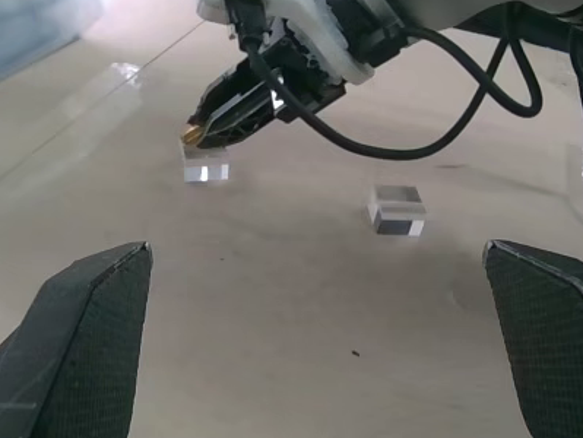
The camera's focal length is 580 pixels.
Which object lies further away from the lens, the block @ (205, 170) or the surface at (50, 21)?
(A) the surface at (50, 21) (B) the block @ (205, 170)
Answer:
A
